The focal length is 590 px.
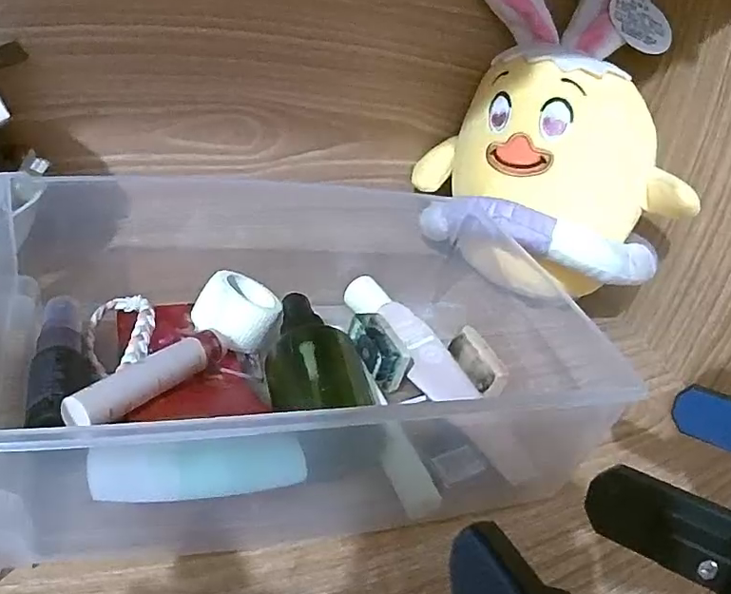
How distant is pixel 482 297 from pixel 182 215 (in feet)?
0.559

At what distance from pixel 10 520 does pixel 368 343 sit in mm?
186

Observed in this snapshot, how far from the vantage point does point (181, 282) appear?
0.963 ft

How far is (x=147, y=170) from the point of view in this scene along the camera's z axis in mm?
365

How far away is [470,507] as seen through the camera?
239 mm

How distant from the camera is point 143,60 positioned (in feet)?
1.061

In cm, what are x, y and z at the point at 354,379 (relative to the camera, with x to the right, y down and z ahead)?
(-0.4, 3.3, 23.4)

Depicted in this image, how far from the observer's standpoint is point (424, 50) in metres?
0.414

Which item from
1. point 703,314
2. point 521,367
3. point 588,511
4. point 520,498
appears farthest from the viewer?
point 703,314

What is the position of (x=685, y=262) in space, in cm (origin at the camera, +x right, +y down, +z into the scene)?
(24.8, -3.3, 40.0)

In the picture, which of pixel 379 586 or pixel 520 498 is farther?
pixel 520 498

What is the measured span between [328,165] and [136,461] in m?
0.325

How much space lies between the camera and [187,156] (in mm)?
375

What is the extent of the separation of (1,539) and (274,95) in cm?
32.3

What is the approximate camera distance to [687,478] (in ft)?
1.024

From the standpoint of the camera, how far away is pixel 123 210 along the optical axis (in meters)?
0.258

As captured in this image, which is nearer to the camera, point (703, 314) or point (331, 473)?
point (331, 473)

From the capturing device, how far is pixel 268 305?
283 millimetres

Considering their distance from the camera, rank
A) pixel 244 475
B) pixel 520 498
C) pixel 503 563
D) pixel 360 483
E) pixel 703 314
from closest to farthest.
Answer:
1. pixel 503 563
2. pixel 244 475
3. pixel 360 483
4. pixel 520 498
5. pixel 703 314

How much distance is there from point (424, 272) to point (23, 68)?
0.891 feet

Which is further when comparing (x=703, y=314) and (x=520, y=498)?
(x=703, y=314)

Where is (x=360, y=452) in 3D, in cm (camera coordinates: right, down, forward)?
(-0.1, 4.8, 17.7)

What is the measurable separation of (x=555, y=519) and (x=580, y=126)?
9.18 inches
